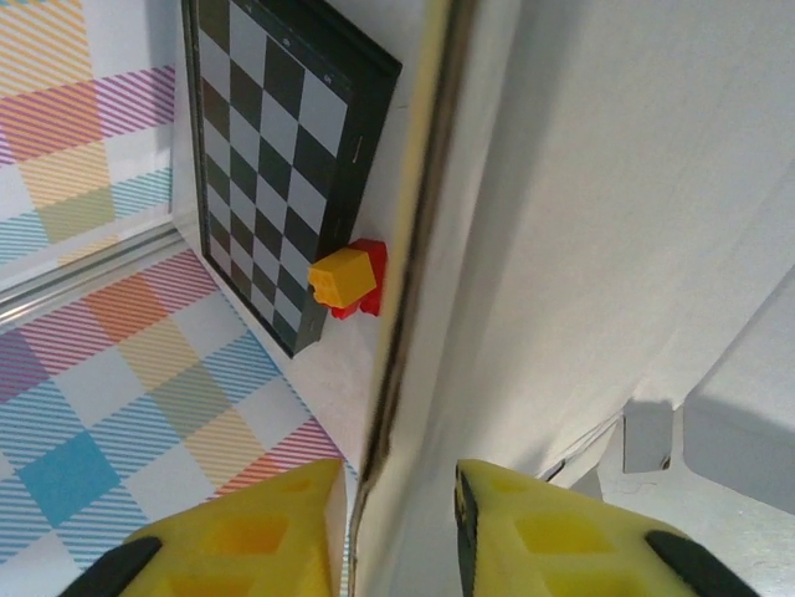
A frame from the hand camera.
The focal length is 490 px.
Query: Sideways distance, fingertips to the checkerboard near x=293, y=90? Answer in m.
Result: Probably 0.067 metres to the left.
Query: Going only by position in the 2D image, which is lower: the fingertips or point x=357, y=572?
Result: Point x=357, y=572 is lower in the 2D image.
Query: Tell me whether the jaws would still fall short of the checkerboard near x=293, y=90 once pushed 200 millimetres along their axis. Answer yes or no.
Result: Yes
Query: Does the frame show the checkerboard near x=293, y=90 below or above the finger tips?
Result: In the frame, the checkerboard near x=293, y=90 is above the finger tips.
